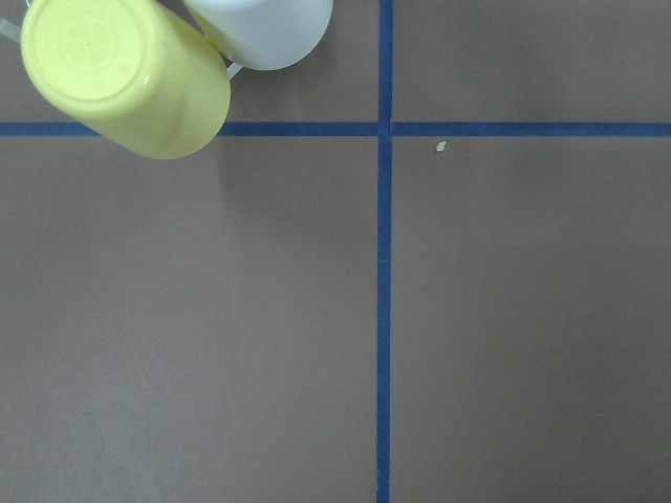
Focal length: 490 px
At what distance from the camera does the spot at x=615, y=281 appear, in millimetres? 348 millimetres
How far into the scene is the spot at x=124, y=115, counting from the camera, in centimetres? 20.2 centimetres
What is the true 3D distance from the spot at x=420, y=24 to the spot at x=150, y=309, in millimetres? 280 millimetres
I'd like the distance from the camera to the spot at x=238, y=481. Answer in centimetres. 37.2 centimetres
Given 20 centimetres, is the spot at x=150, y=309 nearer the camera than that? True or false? False
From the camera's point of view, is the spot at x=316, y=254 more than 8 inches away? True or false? True
